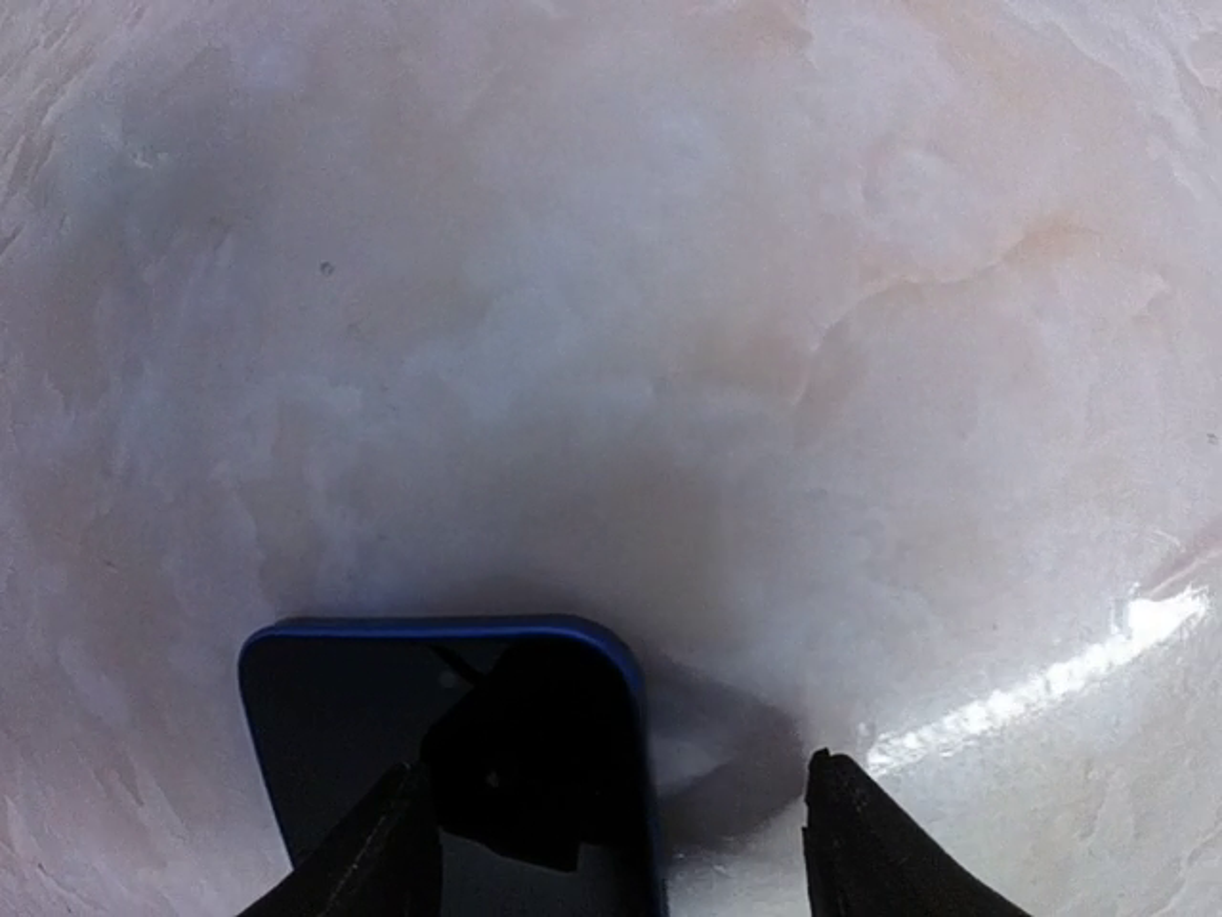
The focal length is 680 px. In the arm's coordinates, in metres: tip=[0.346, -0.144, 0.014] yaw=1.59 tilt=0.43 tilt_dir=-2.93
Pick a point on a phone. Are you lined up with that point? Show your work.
Phone: pixel (520, 711)
Going straight down, the gripper lands at: (621, 793)
Gap right in the picture ≈ -0.014 m
Gap up in the picture ≈ 0.015 m
Picture right, in the arm's axes = (cos(yaw), sin(yaw)) = (cos(1.59), sin(1.59)) = (-0.019, 1.000)
Picture up, in the arm's axes = (-sin(yaw), cos(yaw)) = (-1.000, -0.019)
Move = gap right · picture right + gap up · picture up = -0.014 · (-0.019, 1.000) + 0.015 · (-1.000, -0.019) = (-0.015, -0.014) m
New position = tip + move = (0.346, -0.144) + (-0.015, -0.014) = (0.331, -0.158) m
Distance to move = √((-0.015)² + (-0.014)²) = 0.021 m
Lined up (within 0.02 m)? 0.021 ≥ 0.02, so no
